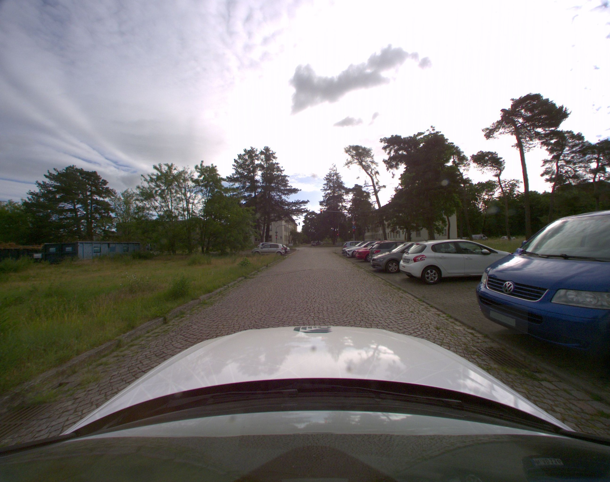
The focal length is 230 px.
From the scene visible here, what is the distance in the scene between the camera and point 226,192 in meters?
23.5

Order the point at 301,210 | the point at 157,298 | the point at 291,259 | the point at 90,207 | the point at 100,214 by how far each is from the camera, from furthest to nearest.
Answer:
the point at 100,214 → the point at 90,207 → the point at 301,210 → the point at 291,259 → the point at 157,298

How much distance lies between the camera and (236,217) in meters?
23.9

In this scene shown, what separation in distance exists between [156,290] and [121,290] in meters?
0.88

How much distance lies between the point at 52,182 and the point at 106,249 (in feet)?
145

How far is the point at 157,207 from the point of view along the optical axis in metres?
22.6

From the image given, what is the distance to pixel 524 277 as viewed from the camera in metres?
3.12

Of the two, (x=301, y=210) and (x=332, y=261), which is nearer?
(x=332, y=261)

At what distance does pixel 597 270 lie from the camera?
259 centimetres

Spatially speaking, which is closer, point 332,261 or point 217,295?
point 217,295

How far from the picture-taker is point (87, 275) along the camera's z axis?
12646 millimetres

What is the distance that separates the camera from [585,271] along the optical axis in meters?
2.66

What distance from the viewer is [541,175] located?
47653 mm

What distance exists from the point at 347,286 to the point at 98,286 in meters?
9.03

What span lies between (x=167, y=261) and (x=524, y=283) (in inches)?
870

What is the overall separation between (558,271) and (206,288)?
7951 mm

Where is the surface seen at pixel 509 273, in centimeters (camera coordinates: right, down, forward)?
(292, 49, 332)

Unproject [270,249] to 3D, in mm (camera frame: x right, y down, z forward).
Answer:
(-4373, 1083, 25585)

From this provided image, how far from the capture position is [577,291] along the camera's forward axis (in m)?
2.65

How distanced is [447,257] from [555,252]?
185 inches

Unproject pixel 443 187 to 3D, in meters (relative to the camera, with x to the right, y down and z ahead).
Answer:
(14.69, -5.58, 24.89)

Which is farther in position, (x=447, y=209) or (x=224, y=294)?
(x=447, y=209)

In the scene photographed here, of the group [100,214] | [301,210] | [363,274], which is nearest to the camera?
[363,274]
